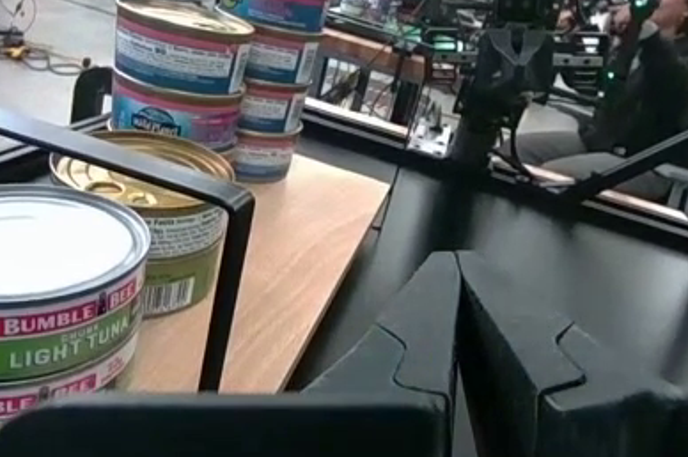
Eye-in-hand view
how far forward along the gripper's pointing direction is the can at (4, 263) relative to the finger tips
2.9 in
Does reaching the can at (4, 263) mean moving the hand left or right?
left
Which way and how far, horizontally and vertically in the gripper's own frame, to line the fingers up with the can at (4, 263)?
5.8 in left and 1.4 in down
